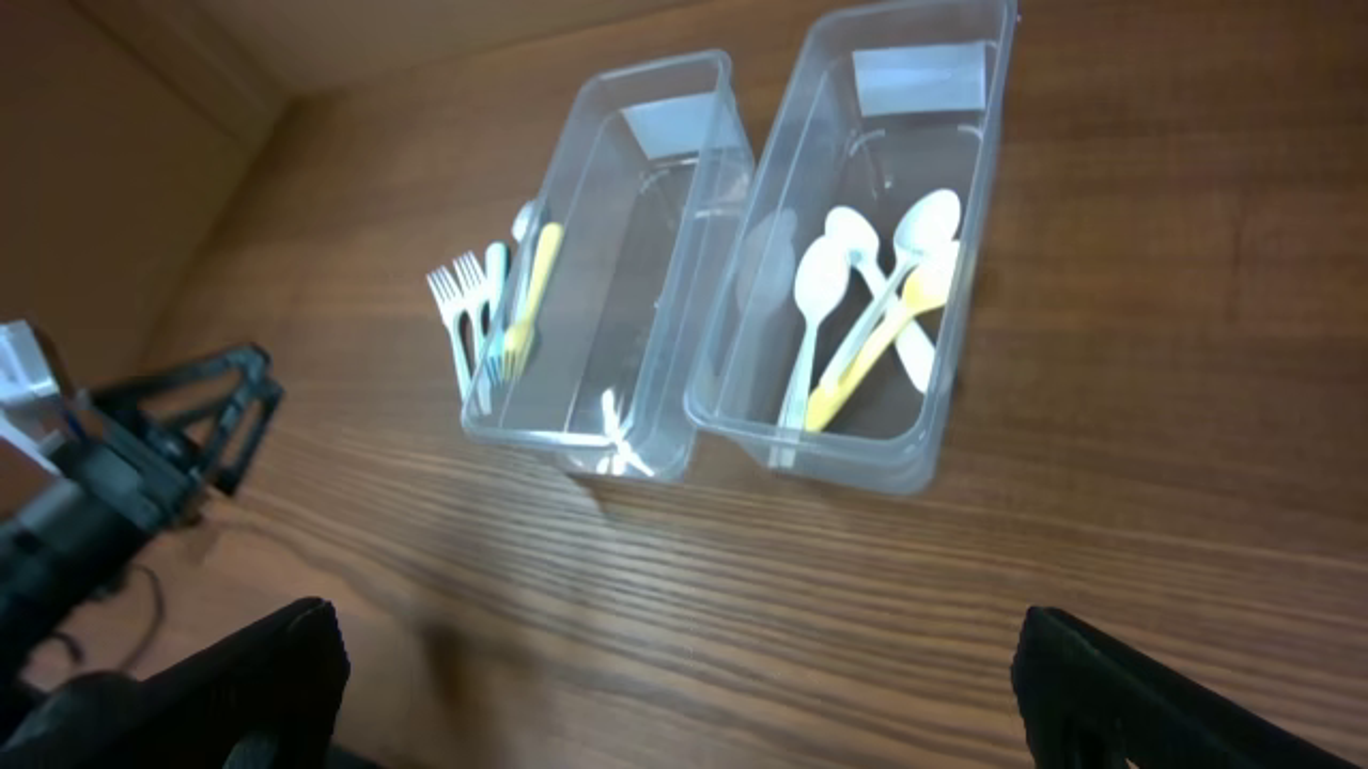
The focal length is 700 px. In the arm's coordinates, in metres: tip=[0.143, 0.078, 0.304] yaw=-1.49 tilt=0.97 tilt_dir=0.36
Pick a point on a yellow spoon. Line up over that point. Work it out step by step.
Yellow spoon: at (924, 297)
Where the gripper would land: (909, 723)
Gap right in the picture ≈ 0.046 m
Gap up in the picture ≈ 0.244 m
Picture right, in the arm's axes = (cos(yaw), sin(yaw)) = (cos(-1.49), sin(-1.49)) = (0.081, -0.997)
Picture up, in the arm's axes = (-sin(yaw), cos(yaw)) = (0.997, 0.081)
Move = gap right * picture right + gap up * picture up = 0.046 * (0.081, -0.997) + 0.244 * (0.997, 0.081) = (0.247, -0.026) m
Target = tip + move = (0.143, 0.078) + (0.247, -0.026) = (0.390, 0.052) m
Length of the move = sqrt(0.247^2 + (-0.026)^2) = 0.248 m
Lined up before the move (within 0.02 m)? 0.248 >= 0.02, so no
